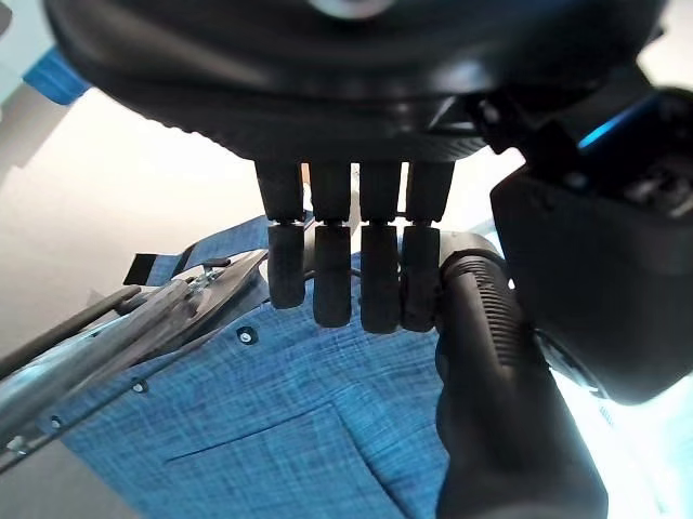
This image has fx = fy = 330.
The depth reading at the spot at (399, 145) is eight centimetres.
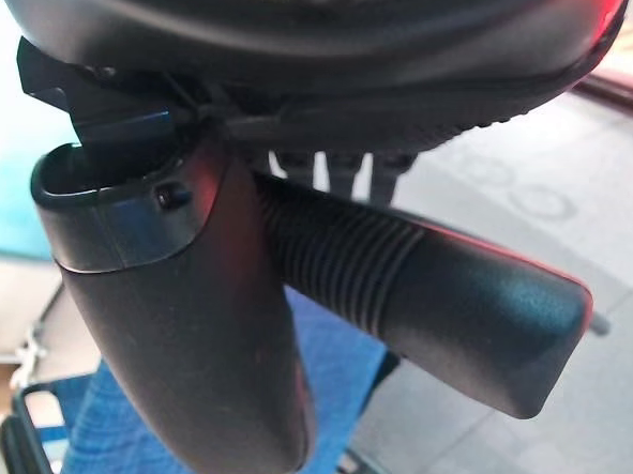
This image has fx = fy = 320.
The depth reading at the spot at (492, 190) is seventy-five centimetres.
